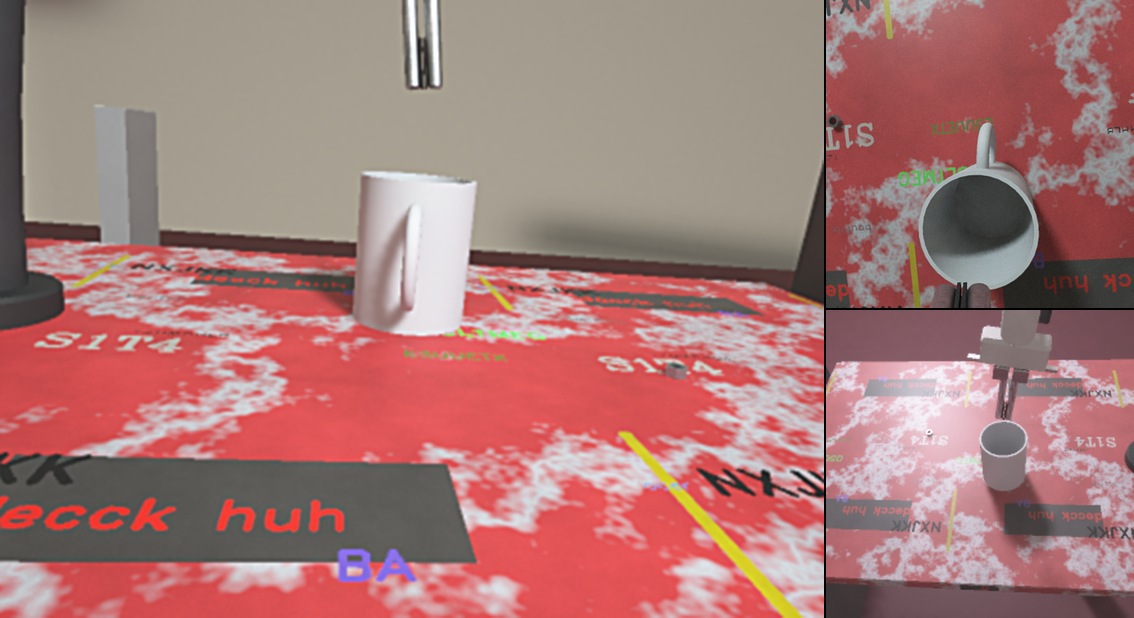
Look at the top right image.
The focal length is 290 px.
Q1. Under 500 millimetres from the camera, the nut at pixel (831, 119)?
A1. yep

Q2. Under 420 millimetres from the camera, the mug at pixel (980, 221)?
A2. yep

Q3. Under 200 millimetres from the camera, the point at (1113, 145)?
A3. nope

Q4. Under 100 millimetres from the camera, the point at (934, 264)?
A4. nope

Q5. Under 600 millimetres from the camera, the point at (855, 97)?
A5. yep

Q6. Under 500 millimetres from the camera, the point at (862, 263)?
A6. yep

